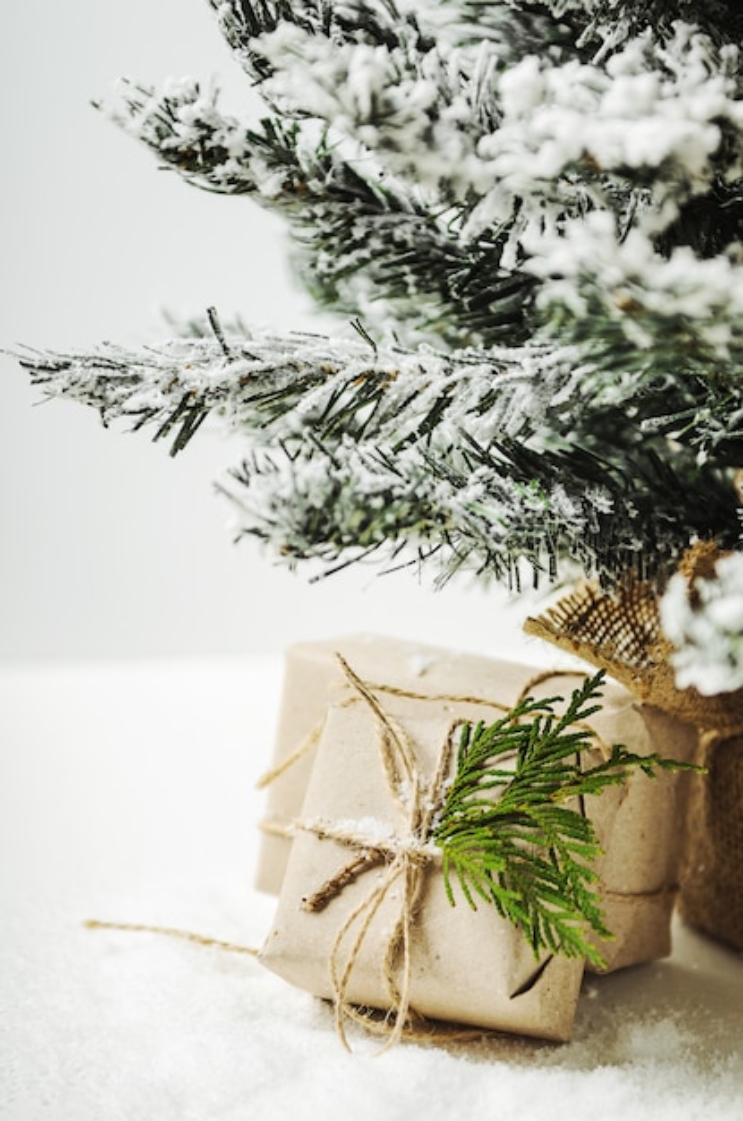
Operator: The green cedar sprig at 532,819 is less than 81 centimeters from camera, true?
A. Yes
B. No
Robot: A
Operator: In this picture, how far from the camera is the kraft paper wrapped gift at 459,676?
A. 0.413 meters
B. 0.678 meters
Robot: B
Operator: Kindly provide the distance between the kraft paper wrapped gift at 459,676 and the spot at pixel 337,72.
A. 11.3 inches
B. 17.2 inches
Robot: A
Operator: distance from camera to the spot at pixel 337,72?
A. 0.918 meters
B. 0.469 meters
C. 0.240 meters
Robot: B
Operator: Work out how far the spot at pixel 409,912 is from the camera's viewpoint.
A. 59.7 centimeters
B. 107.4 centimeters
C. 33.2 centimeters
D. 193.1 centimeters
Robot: A
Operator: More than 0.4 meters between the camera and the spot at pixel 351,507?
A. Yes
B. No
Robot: A
